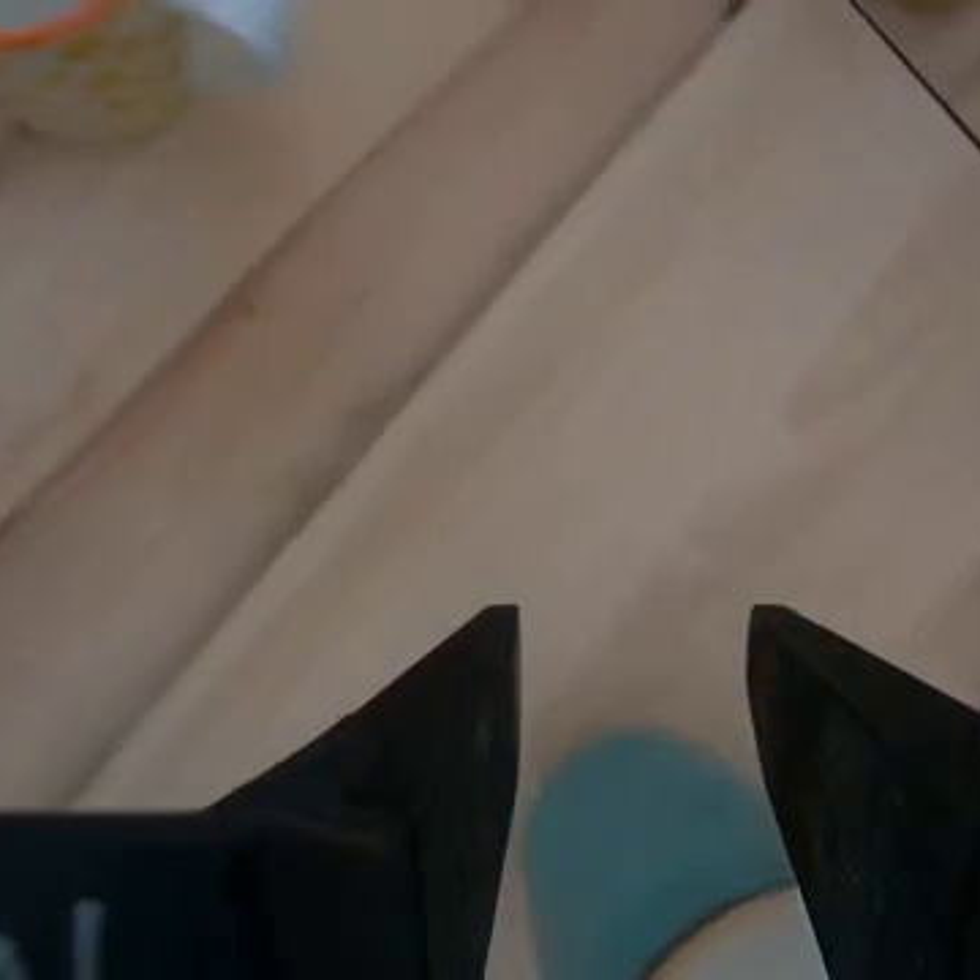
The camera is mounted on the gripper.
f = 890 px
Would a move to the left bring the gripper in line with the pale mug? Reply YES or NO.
YES

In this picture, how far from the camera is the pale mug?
I'd estimate 20.8 cm.

